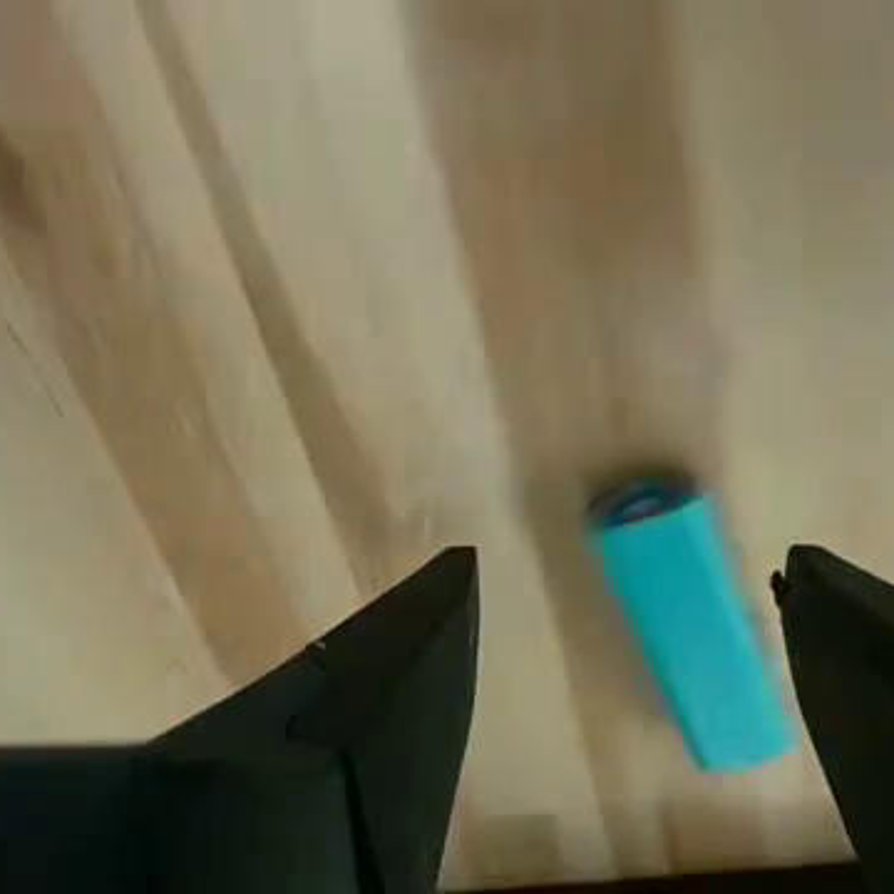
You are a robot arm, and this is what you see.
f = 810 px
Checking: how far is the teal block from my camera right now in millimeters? about 164 mm
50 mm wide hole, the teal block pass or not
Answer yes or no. yes
